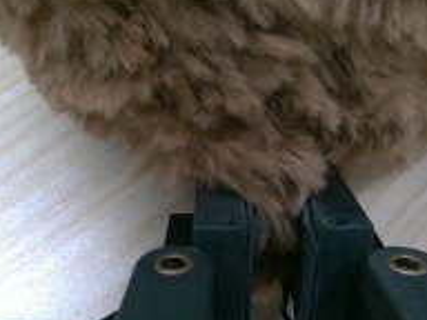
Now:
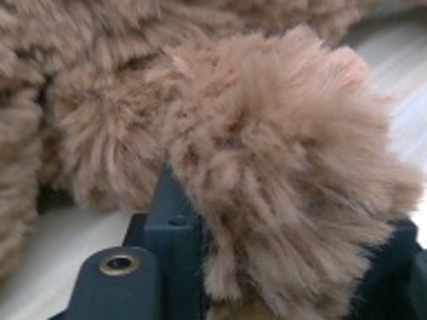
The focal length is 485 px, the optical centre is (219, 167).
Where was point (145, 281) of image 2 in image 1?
on the gripper
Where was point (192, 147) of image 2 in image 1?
moved
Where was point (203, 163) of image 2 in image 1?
moved
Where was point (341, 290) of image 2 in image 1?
moved
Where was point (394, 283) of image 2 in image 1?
on the gripper
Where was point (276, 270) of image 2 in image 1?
moved
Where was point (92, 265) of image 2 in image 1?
on the gripper
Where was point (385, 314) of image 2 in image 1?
on the gripper
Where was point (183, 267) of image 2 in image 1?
on the gripper
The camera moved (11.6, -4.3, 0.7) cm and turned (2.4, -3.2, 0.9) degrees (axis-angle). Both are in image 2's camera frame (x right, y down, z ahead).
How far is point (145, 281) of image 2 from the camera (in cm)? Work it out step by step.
Same point in image 1: it moves with the camera, so can't triangulate
Depth: about 6.6 cm
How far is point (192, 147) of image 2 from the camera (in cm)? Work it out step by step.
Same point in image 1: it moved, so can't triangulate
Depth: about 8.2 cm
